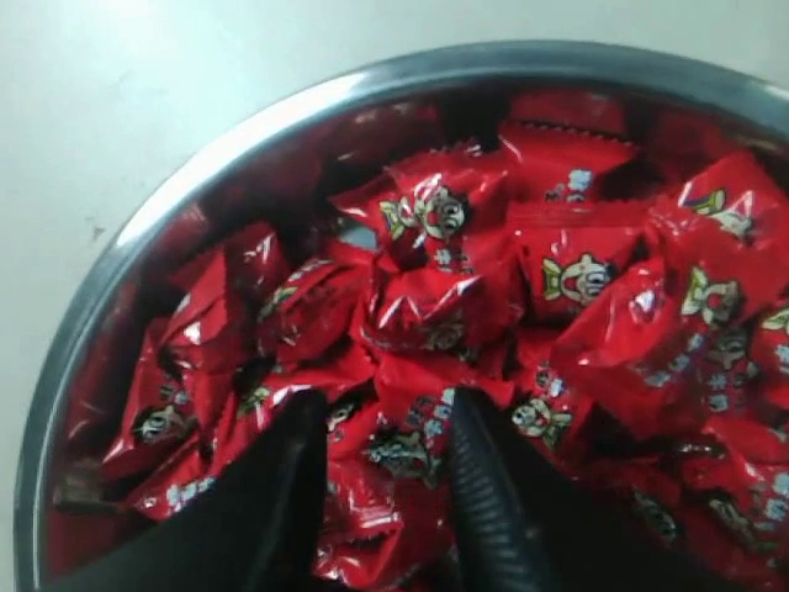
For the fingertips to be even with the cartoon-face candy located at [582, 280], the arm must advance 1.9 centimetres.
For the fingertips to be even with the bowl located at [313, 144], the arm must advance 4.1 centimetres.
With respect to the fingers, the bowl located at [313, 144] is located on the left.
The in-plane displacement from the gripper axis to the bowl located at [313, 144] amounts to 1.7 centimetres to the left and 5.0 centimetres up.
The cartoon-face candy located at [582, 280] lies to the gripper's right.
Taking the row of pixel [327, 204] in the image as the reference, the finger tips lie below it.
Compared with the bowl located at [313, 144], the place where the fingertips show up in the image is lower.
